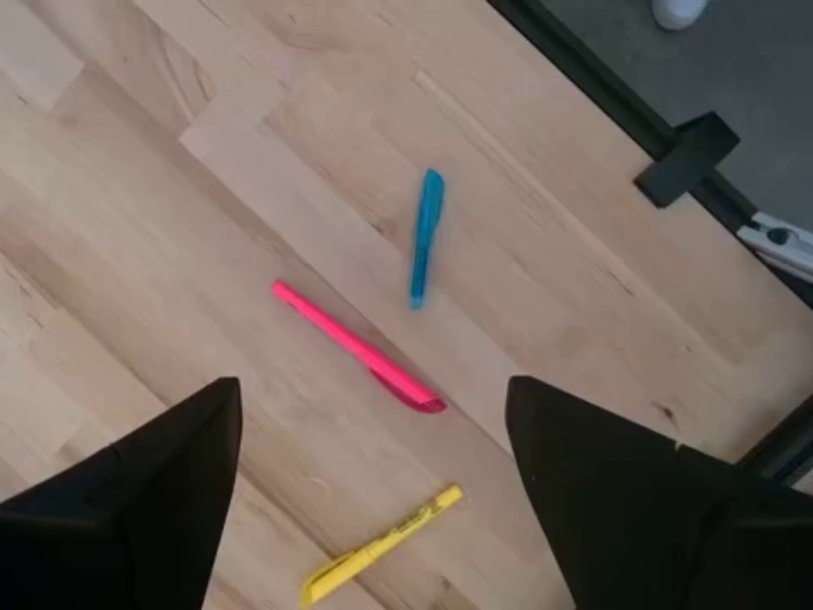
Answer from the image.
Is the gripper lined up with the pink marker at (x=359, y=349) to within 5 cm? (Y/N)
N.
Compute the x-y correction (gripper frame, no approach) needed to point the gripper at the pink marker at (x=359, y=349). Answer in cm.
0.9 cm right; 9.3 cm down.
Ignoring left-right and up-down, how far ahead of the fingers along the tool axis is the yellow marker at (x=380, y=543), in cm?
About 19.9 cm.
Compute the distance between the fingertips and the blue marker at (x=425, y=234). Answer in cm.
About 26.0 cm.
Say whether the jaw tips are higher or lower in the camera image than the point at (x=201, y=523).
Higher.
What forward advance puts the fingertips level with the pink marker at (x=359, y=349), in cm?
About 23.5 cm.
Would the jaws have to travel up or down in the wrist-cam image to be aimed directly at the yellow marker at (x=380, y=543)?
Down.
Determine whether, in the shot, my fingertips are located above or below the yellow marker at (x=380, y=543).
Above.
